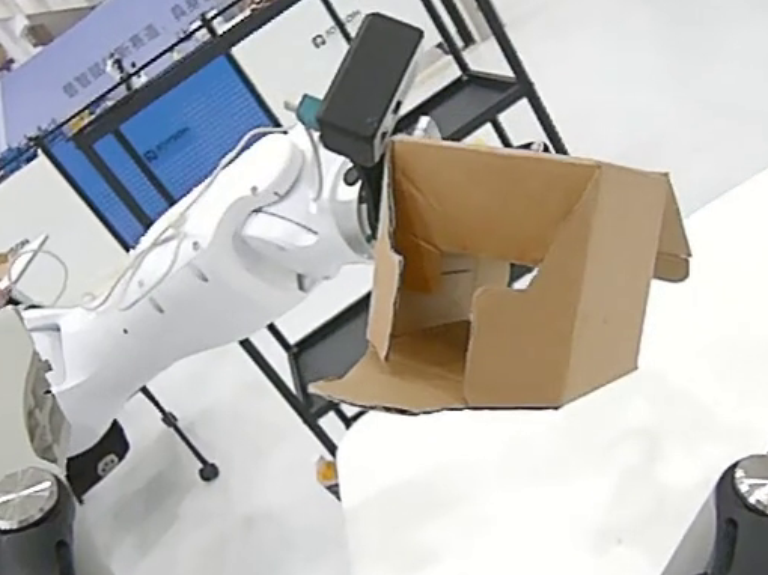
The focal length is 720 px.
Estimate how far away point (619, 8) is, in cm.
390.5
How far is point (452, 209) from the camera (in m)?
0.265
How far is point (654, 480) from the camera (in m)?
0.532
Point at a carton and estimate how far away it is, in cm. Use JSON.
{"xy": [527, 306], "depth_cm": 23.0}
